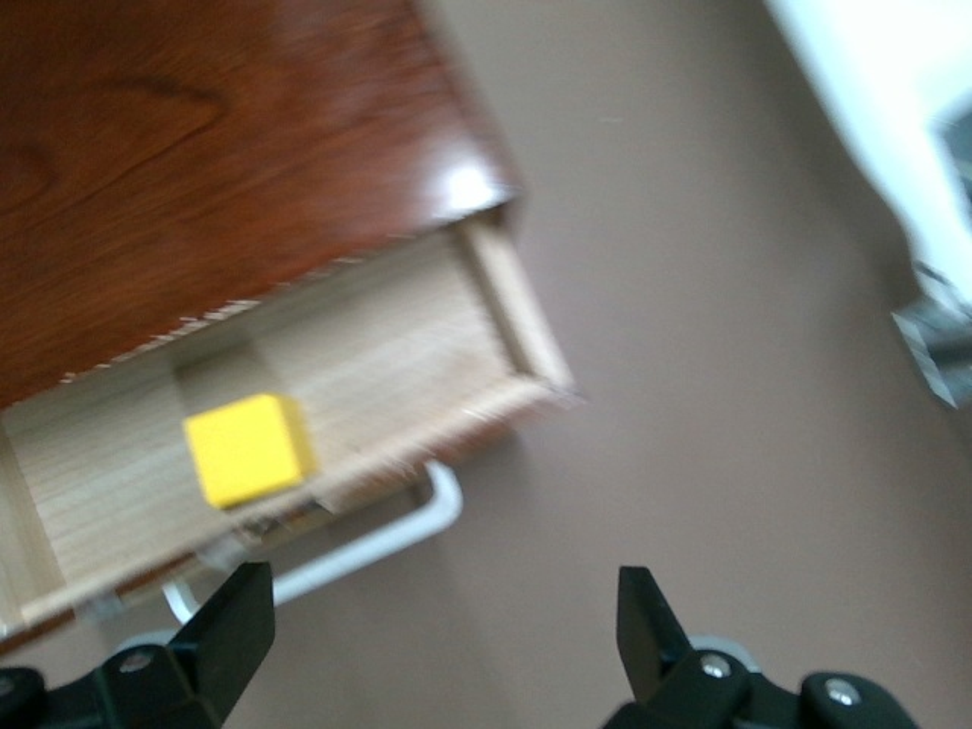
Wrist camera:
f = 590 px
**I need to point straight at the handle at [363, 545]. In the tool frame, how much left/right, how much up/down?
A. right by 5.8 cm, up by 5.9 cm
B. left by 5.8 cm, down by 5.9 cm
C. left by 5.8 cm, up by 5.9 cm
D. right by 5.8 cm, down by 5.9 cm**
B

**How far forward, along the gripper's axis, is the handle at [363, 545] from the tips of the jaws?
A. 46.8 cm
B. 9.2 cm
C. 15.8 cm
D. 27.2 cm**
C

